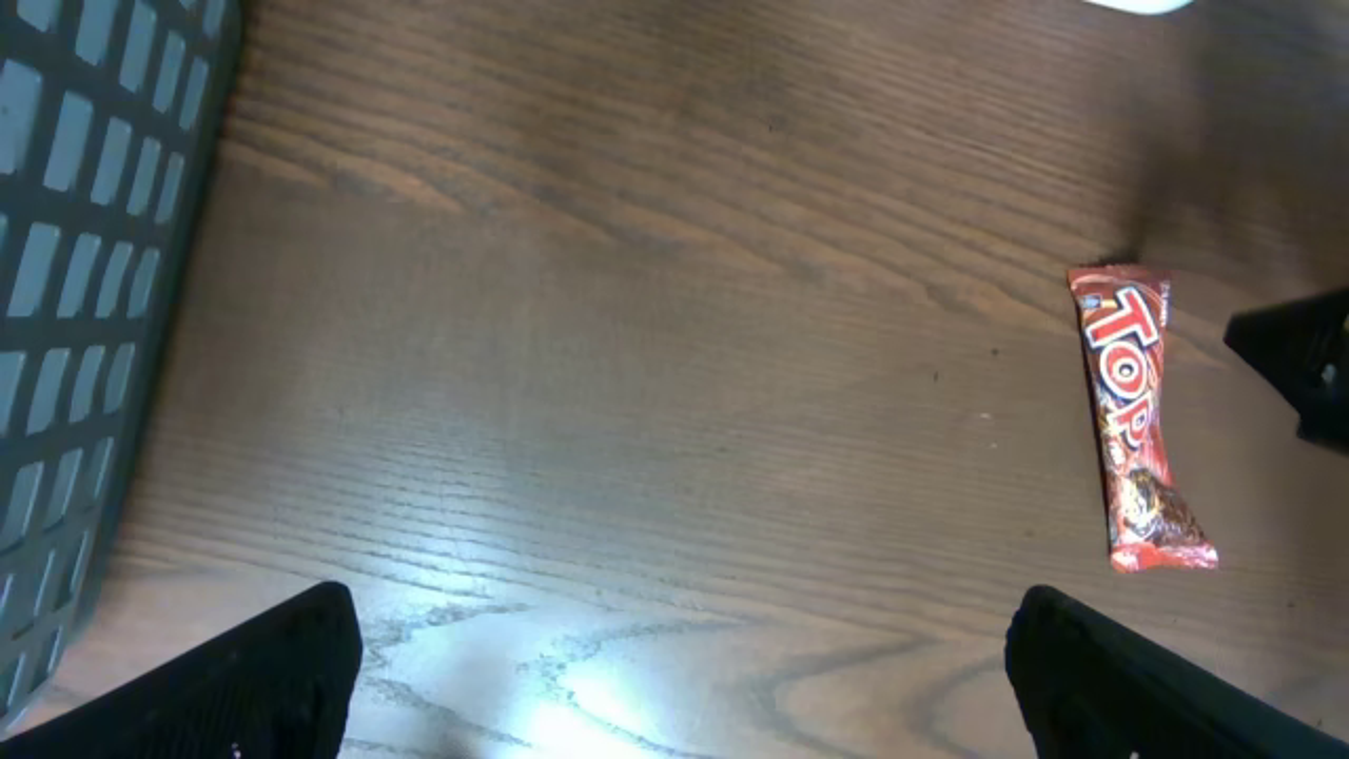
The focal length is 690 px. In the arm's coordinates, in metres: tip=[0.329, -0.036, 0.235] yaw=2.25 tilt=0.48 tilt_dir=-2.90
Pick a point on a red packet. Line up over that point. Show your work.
Red packet: at (1122, 294)
Where the gripper would land: (566, 437)
Error right in the picture ≈ 0.307 m
Error up in the picture ≈ 0.078 m
Picture right, in the arm's axes = (cos(yaw), sin(yaw)) = (cos(2.25), sin(2.25)) = (-0.628, 0.778)
Picture up, in the arm's axes = (-sin(yaw), cos(yaw)) = (-0.778, -0.628)
Move = error right × picture right + error up × picture up = 0.307 × (-0.628, 0.778) + 0.078 × (-0.778, -0.628) = (-0.253, 0.190) m
New position = tip + move = (0.329, -0.036) + (-0.253, 0.190) = (0.076, 0.154) m
Length of the move = √((-0.253)² + 0.190²) = 0.316 m
Lined up before moving (within 0.02 m)? 0.316 ≥ 0.02, so no
